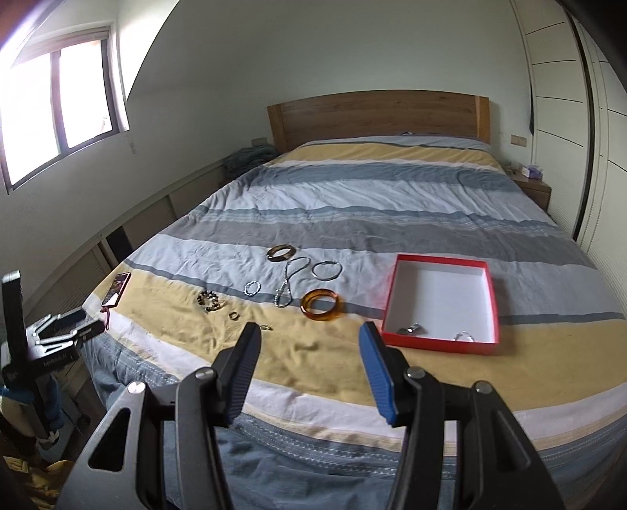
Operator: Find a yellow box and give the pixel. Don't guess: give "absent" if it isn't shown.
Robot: absent
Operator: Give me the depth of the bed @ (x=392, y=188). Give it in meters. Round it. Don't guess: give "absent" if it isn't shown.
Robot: Its depth is about 0.9m.
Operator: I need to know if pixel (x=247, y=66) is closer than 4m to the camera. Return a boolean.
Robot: True
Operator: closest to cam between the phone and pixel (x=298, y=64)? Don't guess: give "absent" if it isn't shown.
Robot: The phone is closer.
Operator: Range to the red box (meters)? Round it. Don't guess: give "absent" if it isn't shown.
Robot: 0.4m, roughly.
